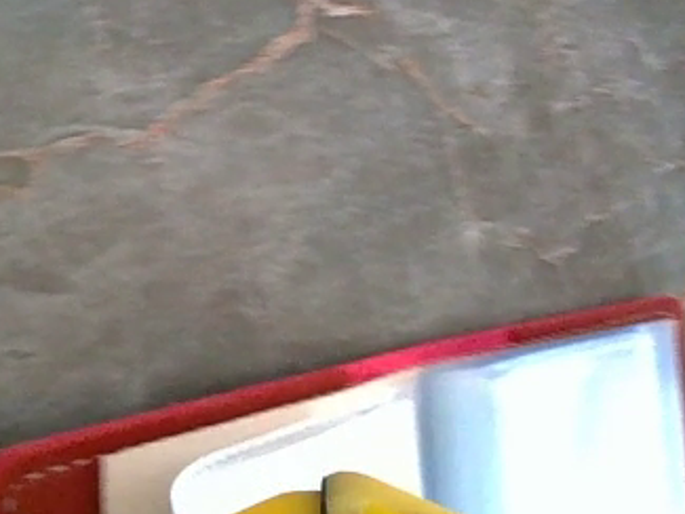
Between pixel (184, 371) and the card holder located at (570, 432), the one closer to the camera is pixel (184, 371).
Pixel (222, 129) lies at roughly 12.4 centimeters from the camera.
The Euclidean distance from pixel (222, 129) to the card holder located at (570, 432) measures 9.0 centimeters.
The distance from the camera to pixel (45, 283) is 10.7 centimeters.
